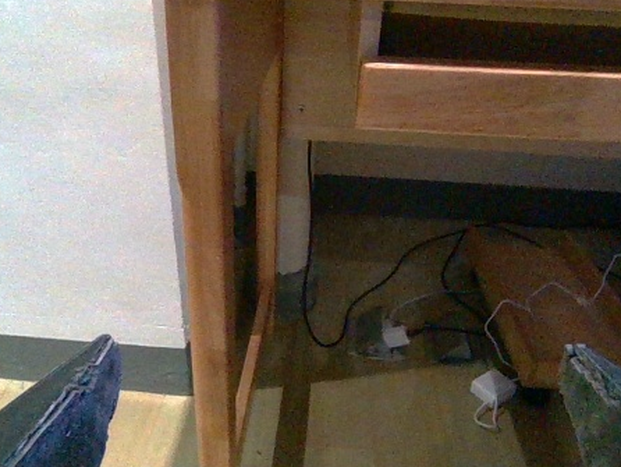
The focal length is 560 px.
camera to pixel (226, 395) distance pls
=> 57.9 cm.
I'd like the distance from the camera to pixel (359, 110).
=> 37.9 cm.
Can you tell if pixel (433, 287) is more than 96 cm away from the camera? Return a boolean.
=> True
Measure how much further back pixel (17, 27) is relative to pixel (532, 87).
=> 30.1 cm.
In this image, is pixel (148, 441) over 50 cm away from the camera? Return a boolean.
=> True
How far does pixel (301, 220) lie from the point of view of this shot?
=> 106.3 cm.
